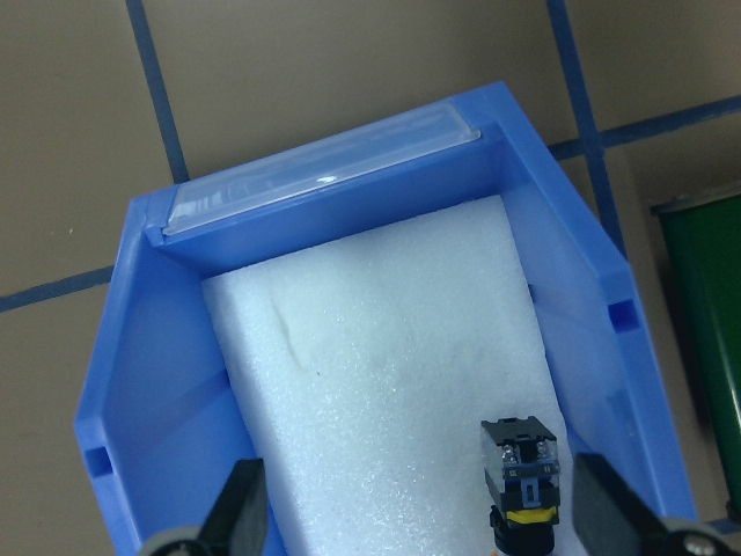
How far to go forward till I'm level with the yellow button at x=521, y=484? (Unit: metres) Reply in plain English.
The fingertips would come level with the yellow button at x=521, y=484 after a forward move of 0.091 metres.
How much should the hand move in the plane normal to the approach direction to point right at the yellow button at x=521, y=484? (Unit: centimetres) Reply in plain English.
The sideways and vertical offset from the gripper's axis to the yellow button at x=521, y=484 is 5.7 centimetres right and 5.1 centimetres down.
